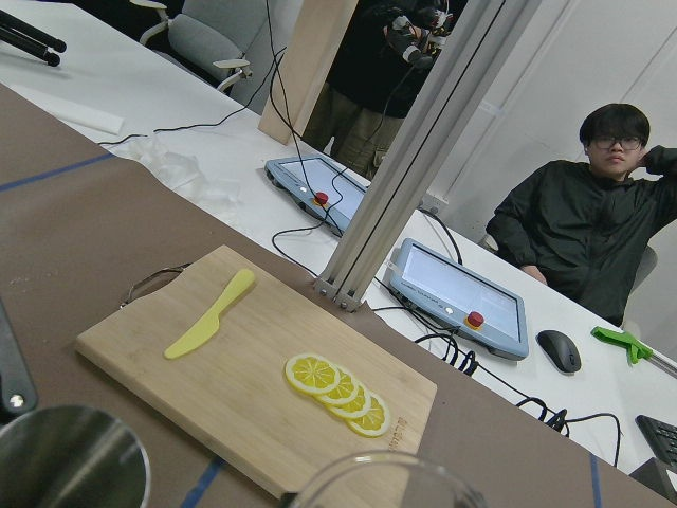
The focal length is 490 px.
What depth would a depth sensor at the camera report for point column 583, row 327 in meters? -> roughly 1.19 metres
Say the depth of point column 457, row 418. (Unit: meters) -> roughly 0.60 metres
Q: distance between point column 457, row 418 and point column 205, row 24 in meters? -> roughly 2.26 metres
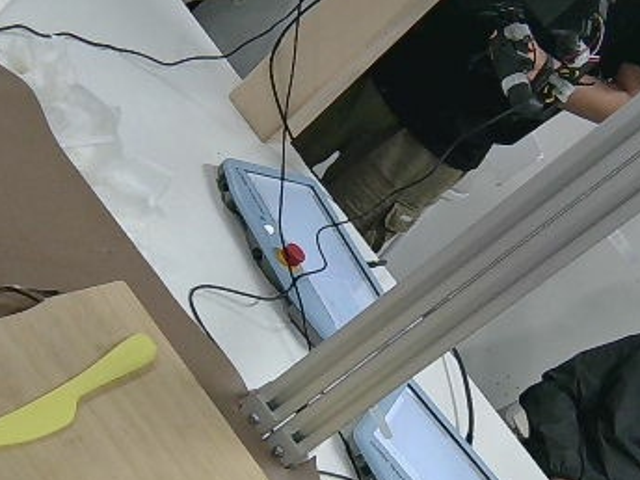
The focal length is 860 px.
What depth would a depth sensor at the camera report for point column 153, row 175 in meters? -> roughly 0.99 metres
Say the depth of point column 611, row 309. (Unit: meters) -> roughly 2.45 metres
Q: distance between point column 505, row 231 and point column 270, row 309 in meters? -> roughly 0.50 metres
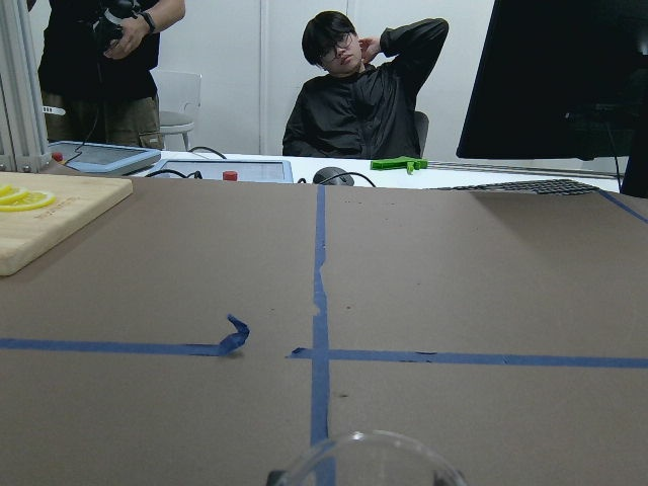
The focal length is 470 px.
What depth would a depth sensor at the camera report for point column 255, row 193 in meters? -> roughly 0.60 metres
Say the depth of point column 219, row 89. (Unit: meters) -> roughly 2.44 metres
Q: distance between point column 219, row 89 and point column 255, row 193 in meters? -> roughly 2.03 metres
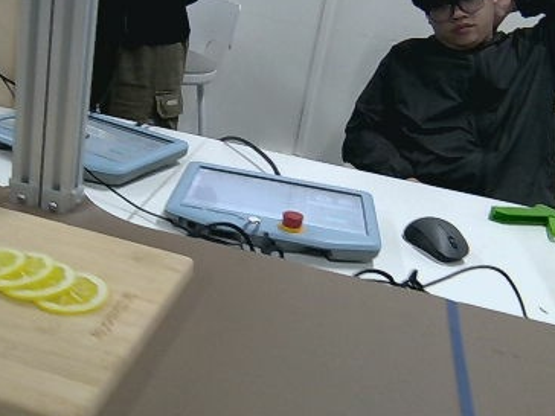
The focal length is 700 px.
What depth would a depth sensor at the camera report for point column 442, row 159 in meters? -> roughly 1.67 metres
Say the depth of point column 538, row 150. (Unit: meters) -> roughly 1.71 metres
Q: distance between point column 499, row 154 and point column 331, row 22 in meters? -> roughly 1.03 metres
